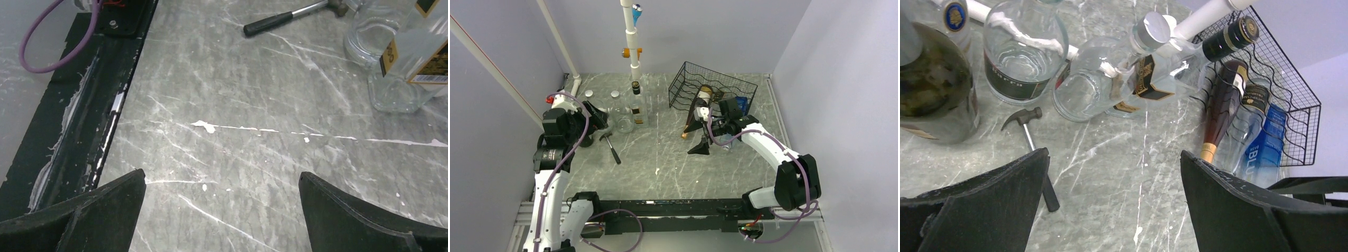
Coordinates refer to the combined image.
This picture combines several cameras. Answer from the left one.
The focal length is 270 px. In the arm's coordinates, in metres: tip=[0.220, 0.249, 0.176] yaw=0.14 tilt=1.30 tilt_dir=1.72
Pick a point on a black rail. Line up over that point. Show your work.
Black rail: pixel (89, 122)
Going straight down, the gripper lands at: (231, 222)
Error right in the image ~ -0.196 m
Error up in the image ~ 0.134 m
Image right, in the arm's axes = (cos(yaw), sin(yaw)) = (cos(0.14), sin(0.14)) = (0.990, 0.140)
Image up, in the arm's axes = (-sin(yaw), cos(yaw)) = (-0.140, 0.990)
Move = error right * image right + error up * image up = -0.196 * (0.990, 0.140) + 0.134 * (-0.140, 0.990) = (-0.213, 0.105) m
Target = tip + move = (0.220, 0.249) + (-0.213, 0.105) = (0.007, 0.354) m
Distance to move = sqrt((-0.213)**2 + 0.105**2) = 0.237 m
Lined up before the move (within 0.02 m)? 0.237 >= 0.02, so no
